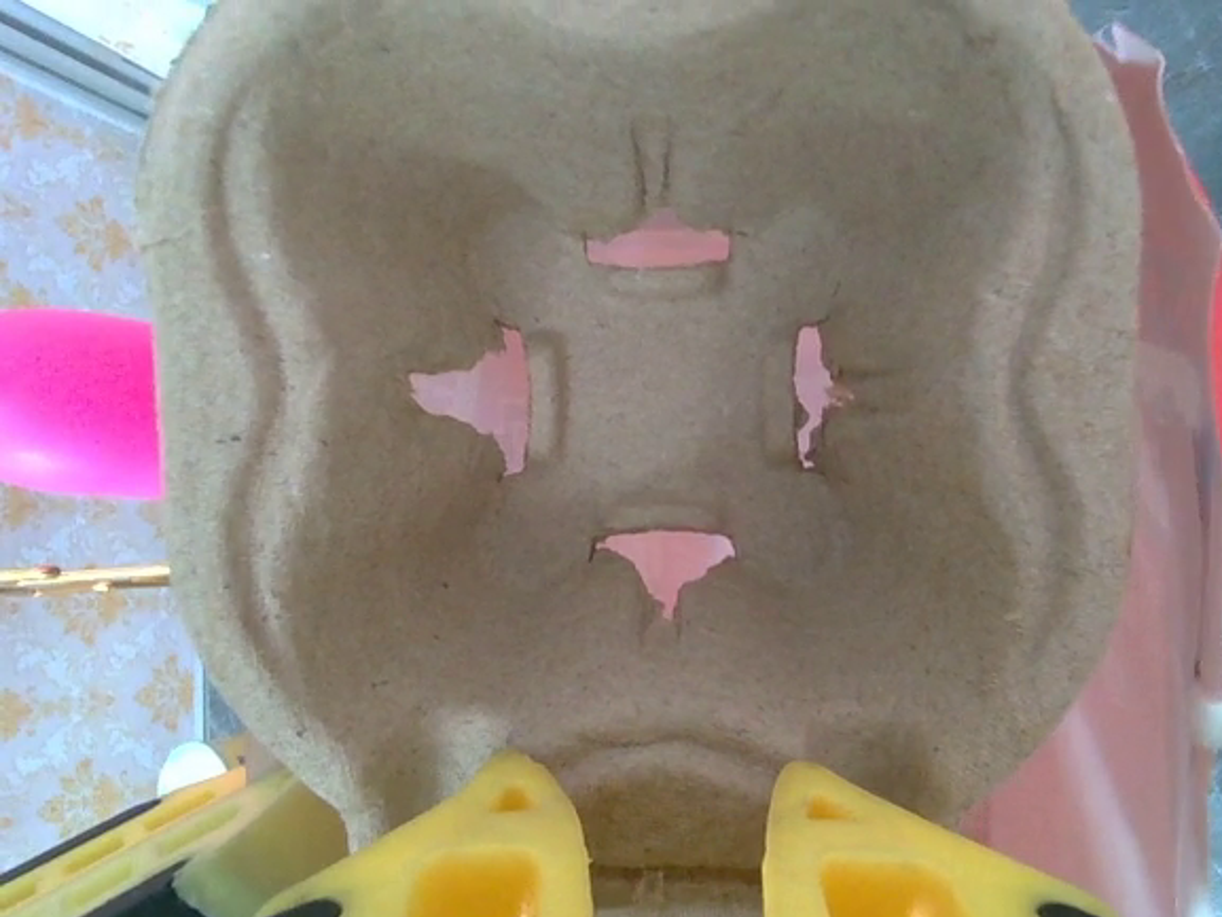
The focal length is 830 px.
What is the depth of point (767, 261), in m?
0.128
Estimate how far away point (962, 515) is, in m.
0.099
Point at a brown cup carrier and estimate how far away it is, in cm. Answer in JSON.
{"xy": [378, 181], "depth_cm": 10.1}
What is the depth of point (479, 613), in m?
0.113
